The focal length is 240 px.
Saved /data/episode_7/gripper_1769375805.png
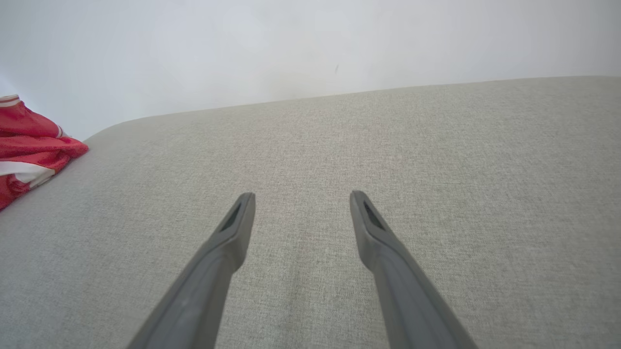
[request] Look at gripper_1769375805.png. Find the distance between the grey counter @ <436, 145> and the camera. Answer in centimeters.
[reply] 23.0 cm
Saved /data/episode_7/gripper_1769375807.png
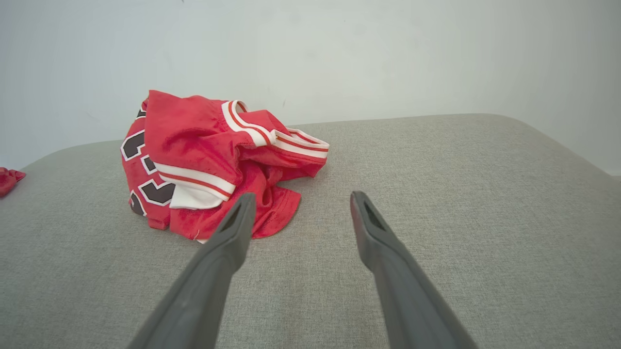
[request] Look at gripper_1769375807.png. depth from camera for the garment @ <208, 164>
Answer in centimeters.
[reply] 20.9 cm
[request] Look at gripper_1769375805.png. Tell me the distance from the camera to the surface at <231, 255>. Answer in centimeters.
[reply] 8.4 cm
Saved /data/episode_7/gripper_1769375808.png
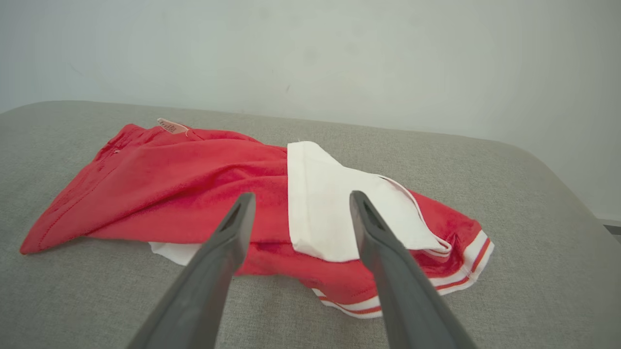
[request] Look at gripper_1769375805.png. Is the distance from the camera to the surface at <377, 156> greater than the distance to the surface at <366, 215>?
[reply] Yes
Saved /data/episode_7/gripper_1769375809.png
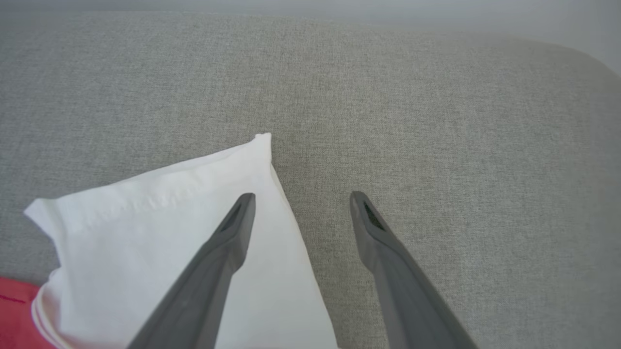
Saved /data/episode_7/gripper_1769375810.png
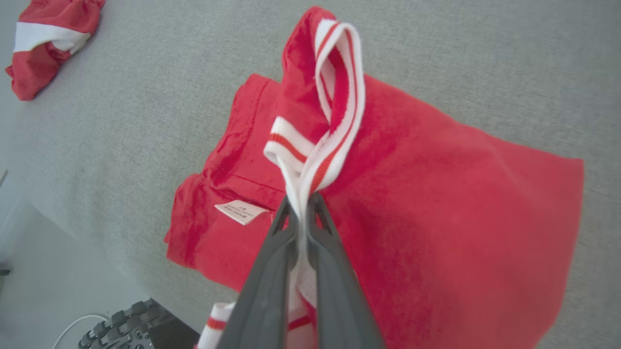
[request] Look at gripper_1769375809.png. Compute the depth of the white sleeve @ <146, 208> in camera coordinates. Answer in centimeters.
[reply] 13.8 cm
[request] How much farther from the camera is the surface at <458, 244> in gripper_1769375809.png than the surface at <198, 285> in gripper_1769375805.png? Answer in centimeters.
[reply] 7.5 cm
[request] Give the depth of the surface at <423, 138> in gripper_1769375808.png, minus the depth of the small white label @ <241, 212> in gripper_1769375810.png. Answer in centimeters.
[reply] 22.2 cm
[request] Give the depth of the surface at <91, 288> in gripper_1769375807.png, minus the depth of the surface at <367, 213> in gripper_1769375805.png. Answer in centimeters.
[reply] 11.3 cm
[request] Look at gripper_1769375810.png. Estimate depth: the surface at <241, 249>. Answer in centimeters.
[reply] 17.5 cm
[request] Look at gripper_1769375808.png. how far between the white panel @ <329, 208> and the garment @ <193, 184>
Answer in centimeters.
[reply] 11.7 cm
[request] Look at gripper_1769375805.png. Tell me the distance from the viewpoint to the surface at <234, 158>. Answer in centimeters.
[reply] 28.0 cm
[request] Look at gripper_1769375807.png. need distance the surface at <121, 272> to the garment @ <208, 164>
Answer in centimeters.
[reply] 13.4 cm
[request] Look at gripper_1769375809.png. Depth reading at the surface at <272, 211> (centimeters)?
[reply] 14.2 cm
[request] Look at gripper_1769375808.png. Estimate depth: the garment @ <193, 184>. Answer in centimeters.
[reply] 20.3 cm
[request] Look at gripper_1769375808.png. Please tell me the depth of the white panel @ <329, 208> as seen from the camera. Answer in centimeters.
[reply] 19.2 cm
